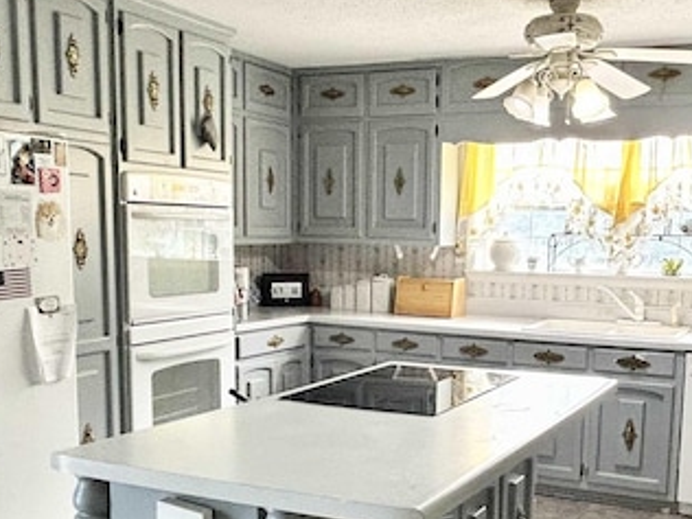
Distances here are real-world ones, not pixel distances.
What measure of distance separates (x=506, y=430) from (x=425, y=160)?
9.71 feet

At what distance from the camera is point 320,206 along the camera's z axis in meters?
5.16

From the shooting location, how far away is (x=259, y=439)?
6.42ft

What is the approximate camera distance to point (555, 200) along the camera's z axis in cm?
484

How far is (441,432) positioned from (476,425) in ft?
0.39

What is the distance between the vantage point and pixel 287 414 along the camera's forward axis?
2217 mm

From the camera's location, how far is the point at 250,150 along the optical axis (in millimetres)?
4832

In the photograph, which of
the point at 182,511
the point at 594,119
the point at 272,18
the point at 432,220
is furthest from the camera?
the point at 432,220

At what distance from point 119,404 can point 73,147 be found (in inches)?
39.7

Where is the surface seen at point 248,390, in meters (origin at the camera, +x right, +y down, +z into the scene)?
(-0.48, 0.66, 4.31)

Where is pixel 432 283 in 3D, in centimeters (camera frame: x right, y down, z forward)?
(50, 14, 486)

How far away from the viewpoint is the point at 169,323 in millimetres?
3741

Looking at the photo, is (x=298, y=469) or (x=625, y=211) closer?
(x=298, y=469)

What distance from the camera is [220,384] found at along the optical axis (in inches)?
160

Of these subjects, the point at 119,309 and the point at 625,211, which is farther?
the point at 625,211

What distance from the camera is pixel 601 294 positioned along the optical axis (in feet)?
15.3

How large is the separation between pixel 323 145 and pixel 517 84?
2.15 meters

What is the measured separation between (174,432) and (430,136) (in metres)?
3.10

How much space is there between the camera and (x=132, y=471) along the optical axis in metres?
1.71

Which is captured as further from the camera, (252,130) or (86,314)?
(252,130)

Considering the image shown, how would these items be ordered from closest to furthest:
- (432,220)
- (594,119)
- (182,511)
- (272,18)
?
(182,511) → (594,119) → (272,18) → (432,220)

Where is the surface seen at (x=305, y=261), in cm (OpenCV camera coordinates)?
(-25, 2, 552)

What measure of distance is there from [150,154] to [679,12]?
7.41ft
